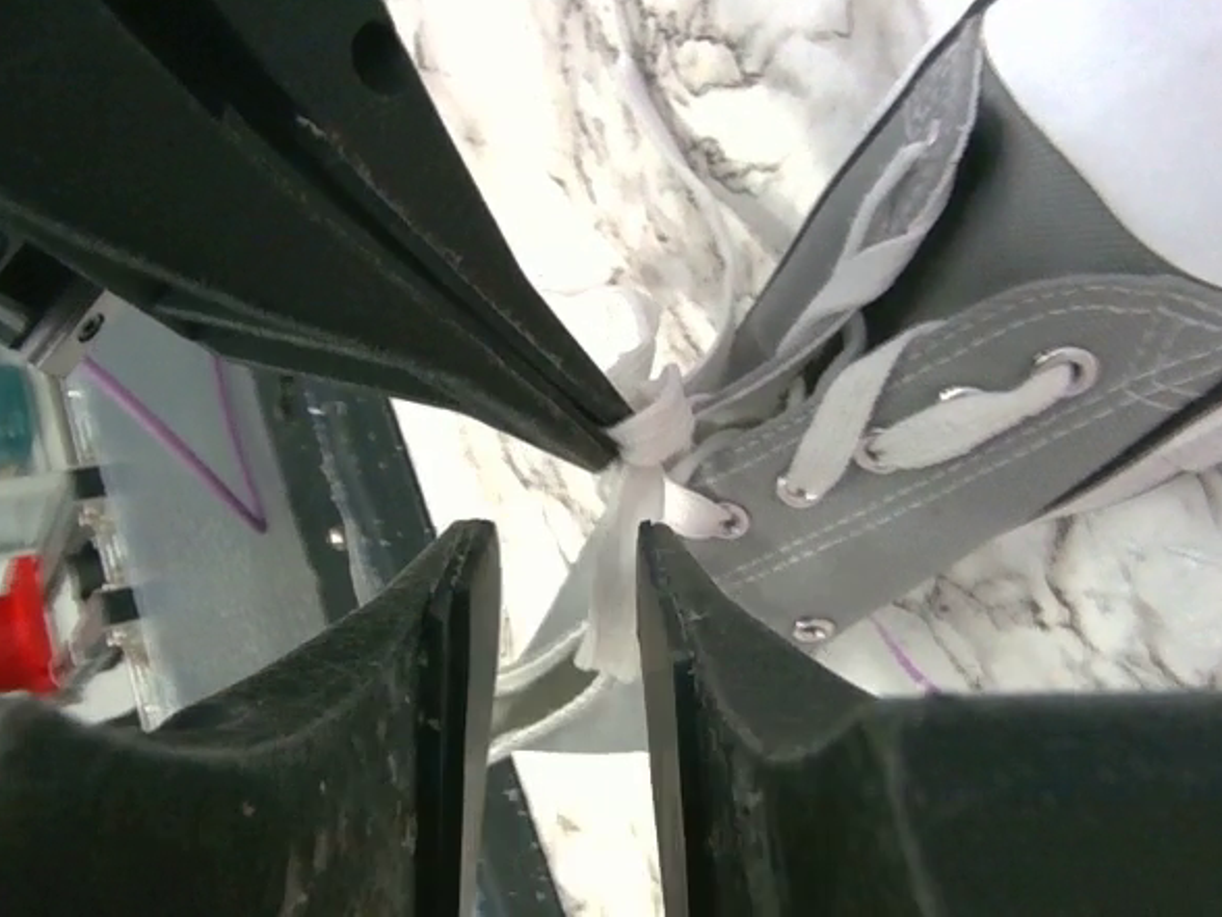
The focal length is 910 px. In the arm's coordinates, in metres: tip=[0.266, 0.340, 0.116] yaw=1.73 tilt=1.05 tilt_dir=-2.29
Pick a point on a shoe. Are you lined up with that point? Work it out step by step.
Shoe: at (1139, 221)
Going straight down, the gripper lands at: (708, 503)
Gap right in the image ≈ 0.066 m
Gap up in the image ≈ 0.049 m
Image right, in the arm's axes = (cos(yaw), sin(yaw)) = (cos(1.73), sin(1.73)) = (-0.159, 0.987)
Image up, in the arm's axes = (-sin(yaw), cos(yaw)) = (-0.987, -0.159)
Move = gap right × image right + gap up × image up = 0.066 × (-0.159, 0.987) + 0.049 × (-0.987, -0.159) = (-0.059, 0.057) m
Target = tip + move = (0.266, 0.340) + (-0.059, 0.057) = (0.207, 0.397) m
Length of the move = √((-0.059)² + 0.057²) = 0.082 m
Lined up (within 0.02 m)? 0.082 ≥ 0.02, so no
